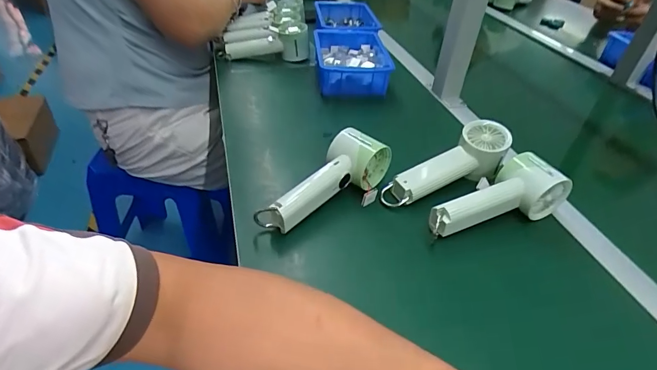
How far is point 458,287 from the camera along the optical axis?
0.50 m

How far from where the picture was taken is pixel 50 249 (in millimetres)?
253

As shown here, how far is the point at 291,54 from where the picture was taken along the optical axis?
807 millimetres

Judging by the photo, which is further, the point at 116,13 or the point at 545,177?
the point at 116,13

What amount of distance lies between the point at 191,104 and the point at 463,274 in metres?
0.69

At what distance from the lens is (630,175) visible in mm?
1326

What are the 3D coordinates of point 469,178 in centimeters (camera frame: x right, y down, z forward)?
(19.5, -0.9, 52.8)

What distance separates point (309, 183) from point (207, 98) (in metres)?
0.57

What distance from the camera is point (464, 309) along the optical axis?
50.1cm

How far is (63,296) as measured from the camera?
9.41 inches

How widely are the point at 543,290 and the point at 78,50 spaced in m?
0.89

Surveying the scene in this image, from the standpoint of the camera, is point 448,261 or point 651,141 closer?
point 448,261

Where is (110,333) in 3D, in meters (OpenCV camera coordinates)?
(-0.150, 0.102, 0.264)

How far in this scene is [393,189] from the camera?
1.655 ft

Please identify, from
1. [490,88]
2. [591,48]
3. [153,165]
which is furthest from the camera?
[490,88]

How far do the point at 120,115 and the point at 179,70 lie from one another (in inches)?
6.20

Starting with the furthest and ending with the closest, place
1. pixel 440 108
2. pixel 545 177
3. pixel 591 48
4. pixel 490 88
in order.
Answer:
pixel 490 88, pixel 591 48, pixel 440 108, pixel 545 177

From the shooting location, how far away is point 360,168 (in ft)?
1.57

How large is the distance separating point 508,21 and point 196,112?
938 mm

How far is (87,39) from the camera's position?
74.1cm

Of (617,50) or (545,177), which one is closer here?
(545,177)

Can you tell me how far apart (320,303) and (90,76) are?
2.391 ft

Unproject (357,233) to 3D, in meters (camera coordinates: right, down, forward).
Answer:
(0.038, 0.063, 0.496)
